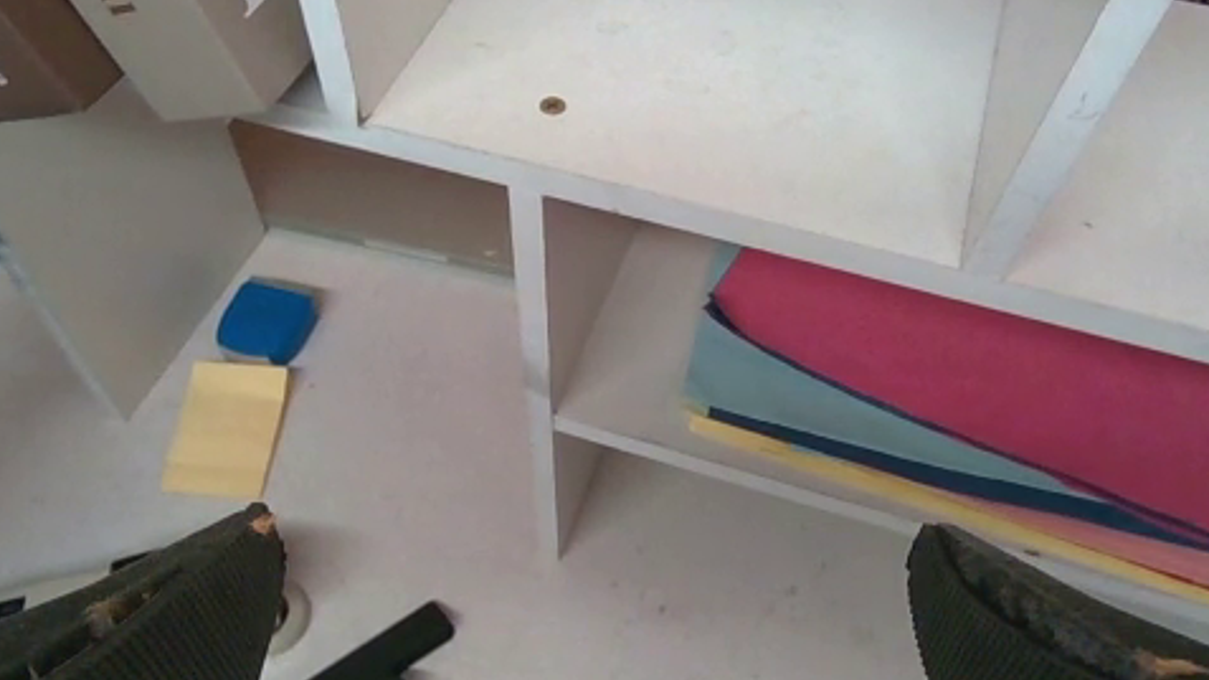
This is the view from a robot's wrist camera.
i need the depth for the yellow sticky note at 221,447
Approximately 51.7 cm.
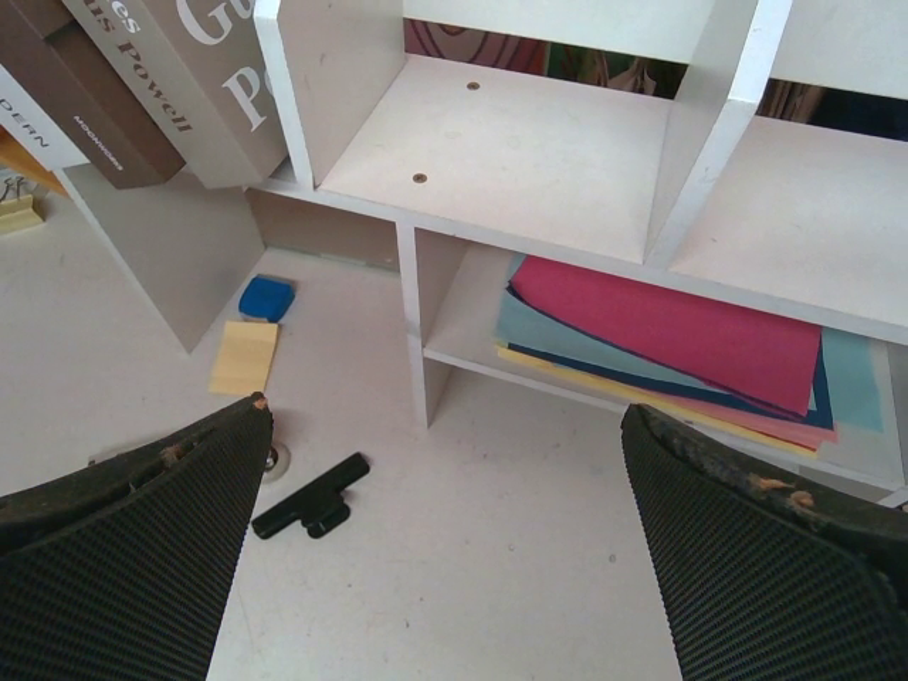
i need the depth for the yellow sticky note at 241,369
Approximately 52.4 cm.
